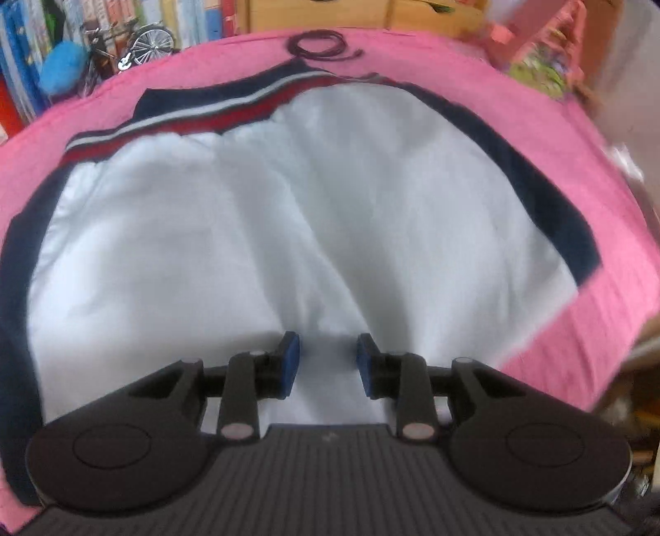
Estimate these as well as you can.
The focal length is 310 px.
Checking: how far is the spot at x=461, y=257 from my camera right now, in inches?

approx. 6.2 inches

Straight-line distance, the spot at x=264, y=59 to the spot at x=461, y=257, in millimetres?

approx. 332 millimetres

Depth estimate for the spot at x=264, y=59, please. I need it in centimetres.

approx. 31.3 centimetres

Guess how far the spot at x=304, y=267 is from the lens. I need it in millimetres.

approx. 161 millimetres

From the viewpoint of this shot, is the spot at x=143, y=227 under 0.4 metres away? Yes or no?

yes

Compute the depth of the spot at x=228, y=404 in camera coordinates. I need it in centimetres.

approx. 7.0 centimetres

